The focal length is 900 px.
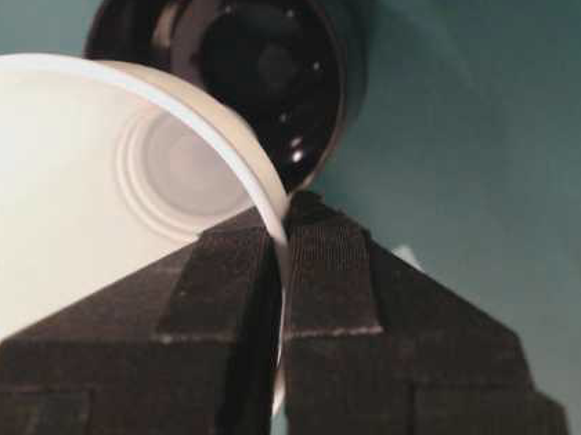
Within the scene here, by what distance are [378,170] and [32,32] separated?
0.423 ft

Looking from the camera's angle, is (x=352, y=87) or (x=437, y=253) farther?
(x=437, y=253)

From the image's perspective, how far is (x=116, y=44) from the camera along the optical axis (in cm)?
27.5

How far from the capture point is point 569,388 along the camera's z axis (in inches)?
12.80

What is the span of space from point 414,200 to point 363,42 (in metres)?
0.058

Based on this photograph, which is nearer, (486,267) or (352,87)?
(352,87)

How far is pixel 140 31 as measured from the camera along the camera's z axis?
284 mm

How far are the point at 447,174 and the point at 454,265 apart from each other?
0.111 ft

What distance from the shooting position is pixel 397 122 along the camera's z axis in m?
0.304

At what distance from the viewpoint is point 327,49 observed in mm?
292

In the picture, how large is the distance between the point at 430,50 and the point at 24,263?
0.166 metres

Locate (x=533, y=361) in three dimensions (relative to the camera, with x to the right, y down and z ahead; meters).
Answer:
(0.088, 0.052, 0.324)

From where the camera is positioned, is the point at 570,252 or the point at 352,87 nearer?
the point at 352,87

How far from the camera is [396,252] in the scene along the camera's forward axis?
1.047 feet

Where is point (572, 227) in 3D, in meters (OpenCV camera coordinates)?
(0.097, 0.003, 0.306)

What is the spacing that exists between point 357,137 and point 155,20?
77mm

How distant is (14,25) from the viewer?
12.45 inches

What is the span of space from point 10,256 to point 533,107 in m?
0.185

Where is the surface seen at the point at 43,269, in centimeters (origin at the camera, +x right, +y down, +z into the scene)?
(-4.8, 1.0, 17.9)

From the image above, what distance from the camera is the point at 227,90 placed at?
0.995ft

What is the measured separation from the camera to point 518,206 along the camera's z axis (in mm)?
306
